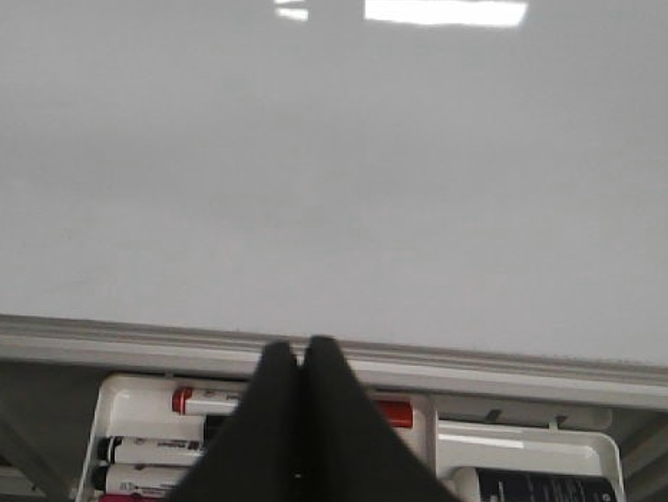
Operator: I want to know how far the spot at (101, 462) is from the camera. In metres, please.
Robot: 0.404m.
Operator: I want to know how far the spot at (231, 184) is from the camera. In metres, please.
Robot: 0.258m.
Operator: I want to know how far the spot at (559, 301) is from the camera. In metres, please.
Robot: 0.277m.
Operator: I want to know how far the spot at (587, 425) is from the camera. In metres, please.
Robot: 0.455m.
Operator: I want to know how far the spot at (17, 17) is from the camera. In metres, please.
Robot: 0.233m.
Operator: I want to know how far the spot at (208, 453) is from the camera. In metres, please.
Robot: 0.082m.
